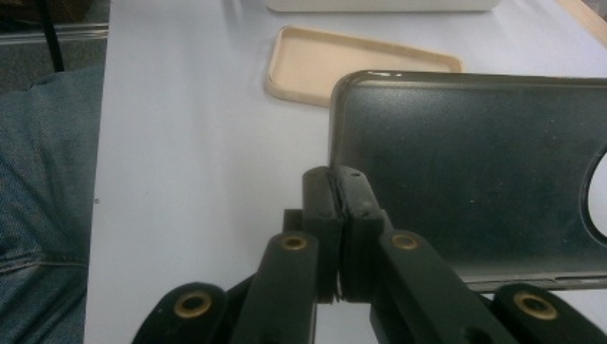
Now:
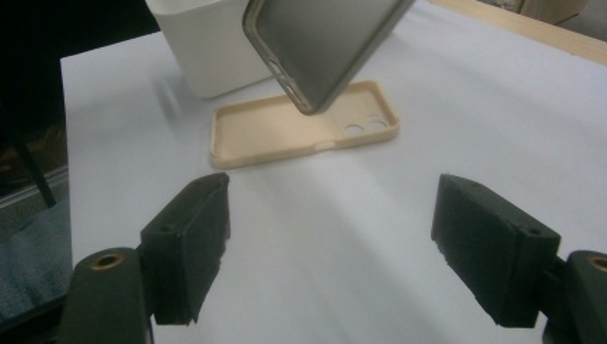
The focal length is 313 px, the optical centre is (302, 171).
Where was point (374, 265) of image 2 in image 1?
hidden
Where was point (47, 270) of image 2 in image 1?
[65, 137]
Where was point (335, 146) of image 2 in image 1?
hidden
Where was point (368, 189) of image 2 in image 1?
hidden
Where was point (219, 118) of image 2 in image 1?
[284, 38]
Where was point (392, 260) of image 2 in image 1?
hidden
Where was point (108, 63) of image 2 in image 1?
out of view
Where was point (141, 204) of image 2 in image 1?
[181, 104]
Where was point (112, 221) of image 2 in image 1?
[147, 112]
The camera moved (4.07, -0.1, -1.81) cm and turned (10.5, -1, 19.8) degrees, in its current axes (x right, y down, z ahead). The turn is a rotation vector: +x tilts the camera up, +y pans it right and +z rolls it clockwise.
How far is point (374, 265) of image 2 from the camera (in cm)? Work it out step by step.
Match in image 1: hidden, so can't triangulate
Depth ≈ 19.7 cm
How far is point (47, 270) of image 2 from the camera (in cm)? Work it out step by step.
Match in image 1: (65, 137)
Lens distortion: small
Without the rotation = (65, 137) rotated by (-10.5, 1, -19.8) degrees = (81, 276)
Disparity in x = 81 − 47 = 34 px
Pixels from centre = 81 − 302 = -221 px
Depth = (focal length × move right − pixels from centre × move ahead) ÷ disparity = (313 × 4.07 − (-221) × (-1.81)) ÷ 34 = (1273.91 − 400.01) ÷ 34 = 873.9 ÷ 34 = 25.7 cm
